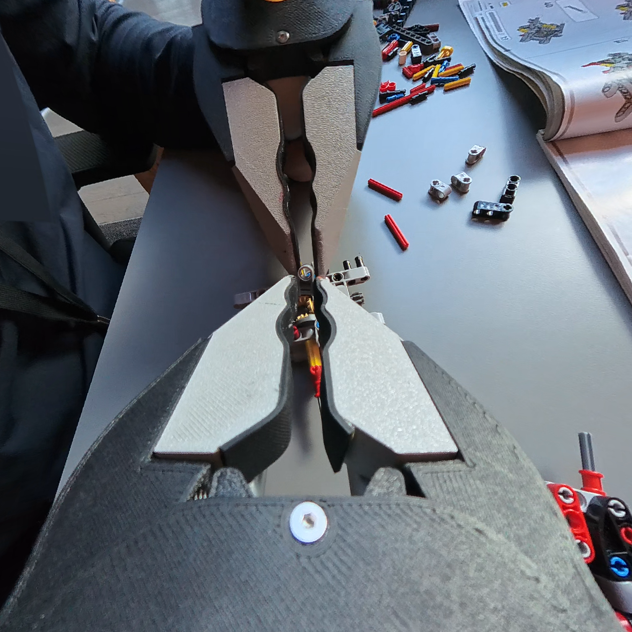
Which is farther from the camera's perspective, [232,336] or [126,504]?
[232,336]

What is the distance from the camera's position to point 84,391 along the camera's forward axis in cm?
23.4

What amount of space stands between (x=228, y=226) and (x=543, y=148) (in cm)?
24.8

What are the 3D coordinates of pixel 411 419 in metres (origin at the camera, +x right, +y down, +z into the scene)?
(0.022, 0.024, 0.073)

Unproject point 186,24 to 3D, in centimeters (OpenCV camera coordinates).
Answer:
(-100.3, -224.6, 229.7)

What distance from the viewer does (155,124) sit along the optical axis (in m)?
0.289

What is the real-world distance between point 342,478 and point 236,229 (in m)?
0.194

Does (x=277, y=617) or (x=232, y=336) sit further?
(x=232, y=336)

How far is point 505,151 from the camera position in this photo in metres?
0.239

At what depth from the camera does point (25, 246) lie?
0.700 ft

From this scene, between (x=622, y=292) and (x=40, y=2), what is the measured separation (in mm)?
455

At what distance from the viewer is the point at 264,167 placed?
146 millimetres

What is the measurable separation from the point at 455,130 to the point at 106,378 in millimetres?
329

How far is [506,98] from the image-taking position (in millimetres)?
266

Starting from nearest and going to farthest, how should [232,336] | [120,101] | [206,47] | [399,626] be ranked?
1. [399,626]
2. [232,336]
3. [206,47]
4. [120,101]

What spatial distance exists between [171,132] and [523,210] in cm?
31.0

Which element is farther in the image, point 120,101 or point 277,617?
point 120,101

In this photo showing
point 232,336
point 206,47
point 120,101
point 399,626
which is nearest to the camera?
point 399,626

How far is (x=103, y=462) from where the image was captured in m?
0.061

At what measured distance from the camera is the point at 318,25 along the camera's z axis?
5.57 inches

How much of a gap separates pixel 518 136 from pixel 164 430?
0.309 metres

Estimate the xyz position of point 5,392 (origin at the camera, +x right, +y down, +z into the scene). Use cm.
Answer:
(-20.1, 4.9, 19.4)

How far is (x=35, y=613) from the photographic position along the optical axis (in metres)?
0.043
